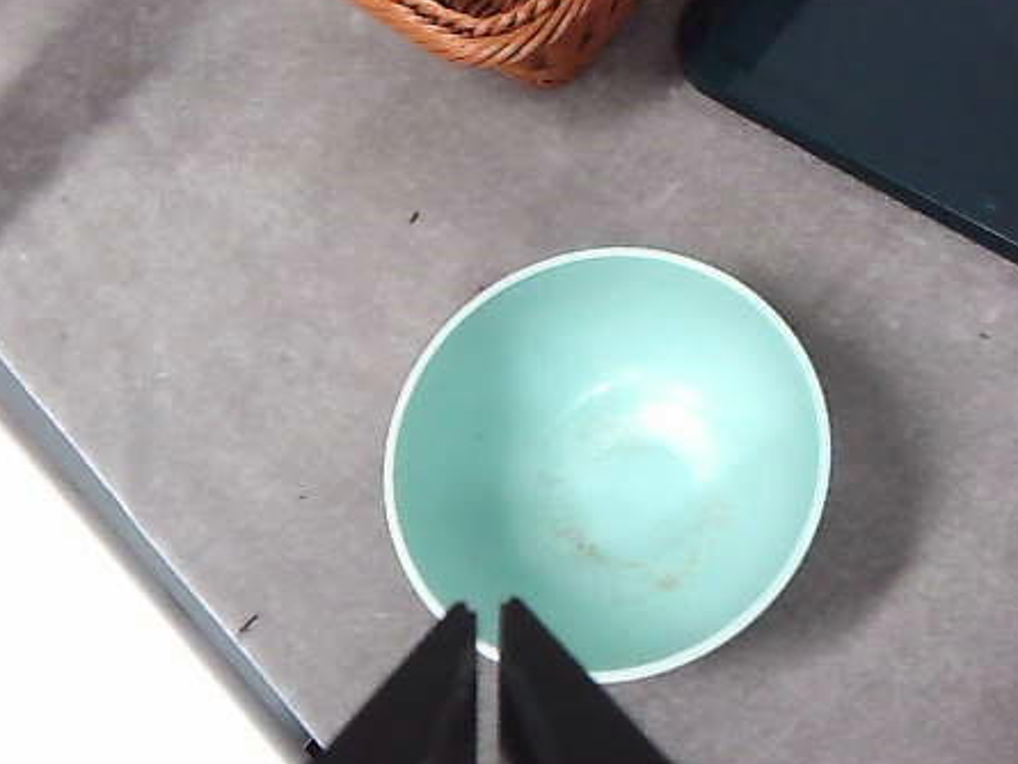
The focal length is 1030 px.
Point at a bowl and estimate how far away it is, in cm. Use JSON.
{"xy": [609, 463], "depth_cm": 32.7}
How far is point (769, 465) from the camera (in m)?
0.297
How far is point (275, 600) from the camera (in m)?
0.350
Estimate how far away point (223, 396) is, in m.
0.386
